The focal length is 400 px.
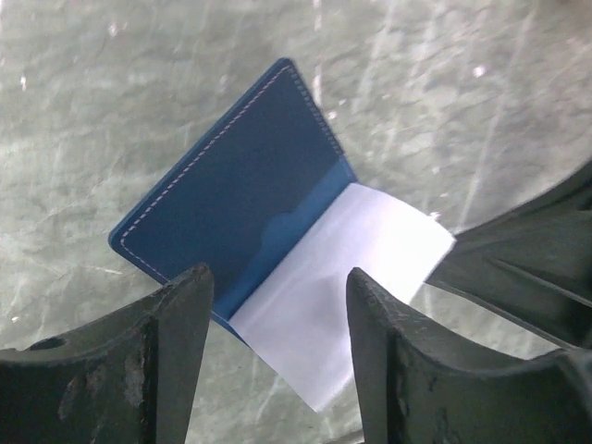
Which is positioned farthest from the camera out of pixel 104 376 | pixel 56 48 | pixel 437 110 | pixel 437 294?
pixel 437 294

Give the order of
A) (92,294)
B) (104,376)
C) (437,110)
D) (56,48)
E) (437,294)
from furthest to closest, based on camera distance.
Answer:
(437,294), (437,110), (92,294), (56,48), (104,376)

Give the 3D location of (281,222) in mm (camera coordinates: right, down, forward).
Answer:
(-7, 0, 191)

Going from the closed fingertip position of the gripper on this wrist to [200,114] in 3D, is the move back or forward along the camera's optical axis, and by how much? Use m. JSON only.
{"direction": "forward", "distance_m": 0.027}

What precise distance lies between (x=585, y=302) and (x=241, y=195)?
0.15 meters

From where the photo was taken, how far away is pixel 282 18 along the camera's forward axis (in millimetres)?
186

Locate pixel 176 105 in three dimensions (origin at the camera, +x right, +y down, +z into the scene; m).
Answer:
(-0.051, -0.050, 0.171)

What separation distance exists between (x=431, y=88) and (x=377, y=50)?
0.143ft

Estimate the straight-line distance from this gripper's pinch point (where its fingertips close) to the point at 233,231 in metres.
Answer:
0.04

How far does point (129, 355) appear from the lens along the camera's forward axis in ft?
0.25

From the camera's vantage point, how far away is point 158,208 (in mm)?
158

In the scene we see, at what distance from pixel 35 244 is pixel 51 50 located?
74mm

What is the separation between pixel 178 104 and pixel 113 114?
1.06 inches

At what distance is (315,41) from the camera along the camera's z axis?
0.20 m

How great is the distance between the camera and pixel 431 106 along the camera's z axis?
9.30 inches

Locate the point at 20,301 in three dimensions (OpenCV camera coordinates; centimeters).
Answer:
(-10.9, 3.1, 15.6)

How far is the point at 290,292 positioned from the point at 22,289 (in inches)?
4.32

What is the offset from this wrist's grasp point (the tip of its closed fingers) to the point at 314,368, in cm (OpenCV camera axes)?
(1.4, 4.1, 1.3)

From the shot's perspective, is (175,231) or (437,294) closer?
(175,231)

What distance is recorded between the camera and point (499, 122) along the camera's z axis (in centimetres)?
26.6

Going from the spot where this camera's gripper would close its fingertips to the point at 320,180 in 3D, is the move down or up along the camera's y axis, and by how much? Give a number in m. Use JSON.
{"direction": "up", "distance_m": 0.039}

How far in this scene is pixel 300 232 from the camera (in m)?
0.20

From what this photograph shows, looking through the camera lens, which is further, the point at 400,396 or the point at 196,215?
the point at 196,215

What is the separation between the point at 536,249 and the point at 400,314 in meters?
0.11

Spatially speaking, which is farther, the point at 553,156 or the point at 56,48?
the point at 553,156

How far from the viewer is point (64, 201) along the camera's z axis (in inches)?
6.21

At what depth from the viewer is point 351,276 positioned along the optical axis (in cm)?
13.4
